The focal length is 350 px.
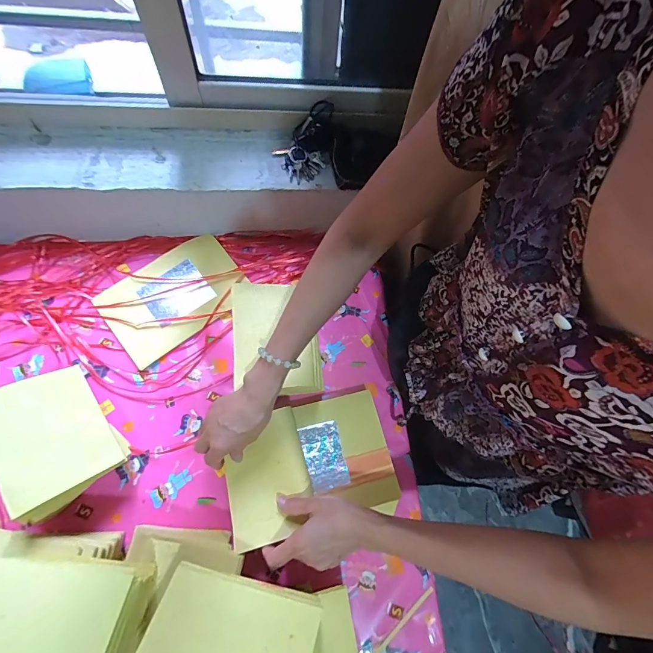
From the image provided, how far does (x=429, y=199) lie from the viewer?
0.329 meters

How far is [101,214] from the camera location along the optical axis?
633mm

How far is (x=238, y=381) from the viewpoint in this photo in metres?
0.503

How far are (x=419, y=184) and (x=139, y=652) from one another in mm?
501

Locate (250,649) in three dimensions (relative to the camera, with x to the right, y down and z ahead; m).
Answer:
(-0.074, 0.318, 0.366)

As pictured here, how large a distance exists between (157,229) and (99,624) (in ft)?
1.900

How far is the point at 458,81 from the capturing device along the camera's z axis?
0.247 m

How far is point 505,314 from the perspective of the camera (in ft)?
0.950

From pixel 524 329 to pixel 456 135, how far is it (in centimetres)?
15.9

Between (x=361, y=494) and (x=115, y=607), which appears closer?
(x=115, y=607)

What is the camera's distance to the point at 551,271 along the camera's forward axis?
0.237 meters

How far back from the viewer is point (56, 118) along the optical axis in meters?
0.580

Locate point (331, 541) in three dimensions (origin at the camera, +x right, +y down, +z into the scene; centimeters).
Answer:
(0.7, 25.0, 42.3)

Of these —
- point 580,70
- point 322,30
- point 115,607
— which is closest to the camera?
point 580,70

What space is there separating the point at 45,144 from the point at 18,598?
25.18 inches

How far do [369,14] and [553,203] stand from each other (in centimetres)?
45.7

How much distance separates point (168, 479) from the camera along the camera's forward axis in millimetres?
544

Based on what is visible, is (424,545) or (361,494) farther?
(361,494)

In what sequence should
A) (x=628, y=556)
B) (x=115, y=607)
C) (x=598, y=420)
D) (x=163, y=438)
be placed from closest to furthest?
(x=598, y=420)
(x=628, y=556)
(x=115, y=607)
(x=163, y=438)

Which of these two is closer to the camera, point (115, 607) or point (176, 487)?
point (115, 607)

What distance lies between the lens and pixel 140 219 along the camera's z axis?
0.655m

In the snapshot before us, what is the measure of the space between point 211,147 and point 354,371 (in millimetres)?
467

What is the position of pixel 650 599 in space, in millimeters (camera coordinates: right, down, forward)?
(230, 193, 250)
